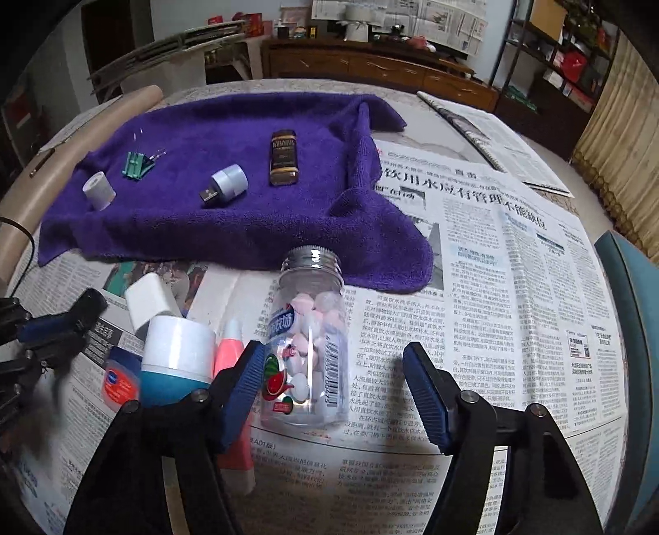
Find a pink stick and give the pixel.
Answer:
[233,362]

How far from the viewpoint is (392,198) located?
0.188 meters

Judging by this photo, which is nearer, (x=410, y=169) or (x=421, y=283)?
(x=421, y=283)

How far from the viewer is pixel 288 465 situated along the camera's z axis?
96 mm

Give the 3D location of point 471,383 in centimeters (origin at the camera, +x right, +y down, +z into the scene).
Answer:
(7.7, 5.8, 12.0)

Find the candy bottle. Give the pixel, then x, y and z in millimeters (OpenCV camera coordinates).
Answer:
[311, 342], at (-9, 24, 97)

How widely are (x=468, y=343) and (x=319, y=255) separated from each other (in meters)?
0.100

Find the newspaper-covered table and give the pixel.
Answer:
(515, 288)

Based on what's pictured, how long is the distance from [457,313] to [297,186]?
0.471ft

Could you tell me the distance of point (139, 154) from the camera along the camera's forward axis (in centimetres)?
17.8

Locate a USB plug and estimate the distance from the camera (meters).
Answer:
(227,185), 0.155 meters

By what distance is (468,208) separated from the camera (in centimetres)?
19.3

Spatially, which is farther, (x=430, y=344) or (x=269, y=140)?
(x=269, y=140)

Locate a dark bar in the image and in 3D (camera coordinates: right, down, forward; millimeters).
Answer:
(283, 158), at (-41, -99, 185)

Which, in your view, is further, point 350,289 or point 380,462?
point 350,289

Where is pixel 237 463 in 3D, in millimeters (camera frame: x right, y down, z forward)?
(-42, 79, 83)

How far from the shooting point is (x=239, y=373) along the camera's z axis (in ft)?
0.272

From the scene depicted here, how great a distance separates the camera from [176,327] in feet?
0.300

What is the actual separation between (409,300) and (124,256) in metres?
0.200

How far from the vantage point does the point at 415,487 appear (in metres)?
0.091

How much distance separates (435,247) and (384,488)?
0.153 m

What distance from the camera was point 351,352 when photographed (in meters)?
0.127
